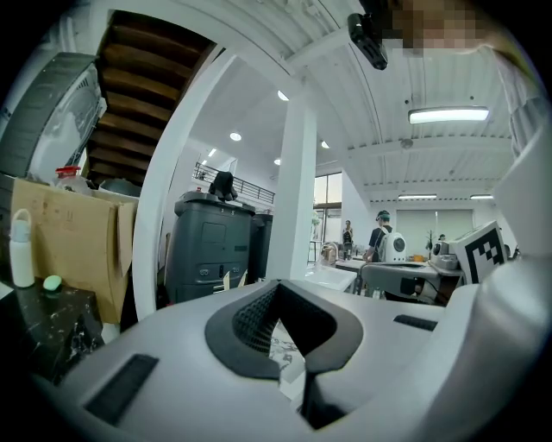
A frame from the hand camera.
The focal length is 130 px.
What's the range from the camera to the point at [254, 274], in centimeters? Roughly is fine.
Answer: It's 126 cm away.
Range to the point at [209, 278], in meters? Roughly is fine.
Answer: 0.73 m from the camera.
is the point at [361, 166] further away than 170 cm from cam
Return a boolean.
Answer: true
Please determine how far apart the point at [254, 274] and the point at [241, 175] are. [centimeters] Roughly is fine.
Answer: 626 cm or so.
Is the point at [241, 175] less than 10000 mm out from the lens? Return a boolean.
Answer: true
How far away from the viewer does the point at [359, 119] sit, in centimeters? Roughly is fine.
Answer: The camera is 154 cm from the point at [359, 119].
